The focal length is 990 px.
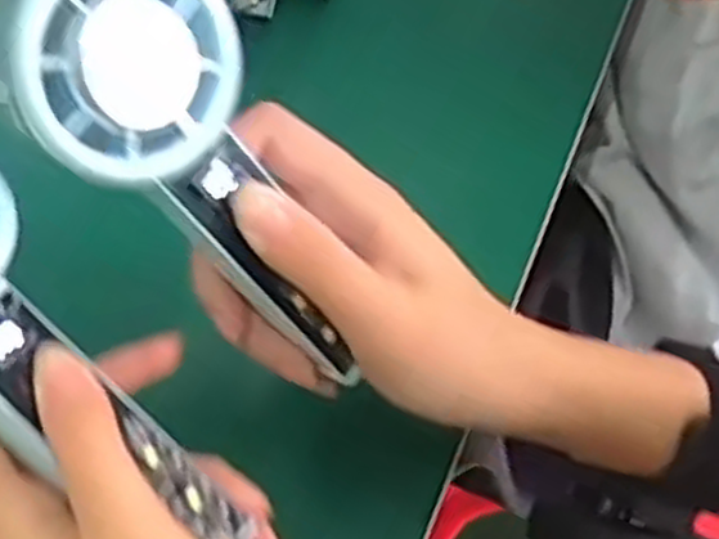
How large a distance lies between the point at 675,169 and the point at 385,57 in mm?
167

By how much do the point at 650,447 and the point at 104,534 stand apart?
190 millimetres

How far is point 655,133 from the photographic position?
55.7 cm

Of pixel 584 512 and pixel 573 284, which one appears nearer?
pixel 584 512

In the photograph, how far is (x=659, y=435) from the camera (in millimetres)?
337

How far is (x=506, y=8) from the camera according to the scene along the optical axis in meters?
0.504

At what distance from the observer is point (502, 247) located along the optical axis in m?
0.543

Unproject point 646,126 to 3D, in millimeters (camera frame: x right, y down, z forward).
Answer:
(154, -77, 562)

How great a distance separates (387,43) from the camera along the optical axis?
1.674ft

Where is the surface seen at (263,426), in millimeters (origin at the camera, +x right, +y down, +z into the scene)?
(-37, 60, 375)

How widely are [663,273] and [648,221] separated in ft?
0.095

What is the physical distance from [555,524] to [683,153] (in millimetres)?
253

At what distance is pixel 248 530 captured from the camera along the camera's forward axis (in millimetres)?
265

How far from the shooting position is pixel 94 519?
9.15 inches

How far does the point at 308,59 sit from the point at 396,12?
50mm

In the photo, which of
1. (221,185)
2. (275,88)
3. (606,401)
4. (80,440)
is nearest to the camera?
(80,440)

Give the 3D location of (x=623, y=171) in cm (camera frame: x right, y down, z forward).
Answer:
(14.5, -5.4, 57.1)

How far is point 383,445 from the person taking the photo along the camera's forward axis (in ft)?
1.214

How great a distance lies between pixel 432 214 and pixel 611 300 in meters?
0.106

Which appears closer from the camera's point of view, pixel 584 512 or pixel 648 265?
pixel 584 512

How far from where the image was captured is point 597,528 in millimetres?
366

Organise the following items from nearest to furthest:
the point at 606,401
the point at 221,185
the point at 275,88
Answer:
1. the point at 221,185
2. the point at 606,401
3. the point at 275,88
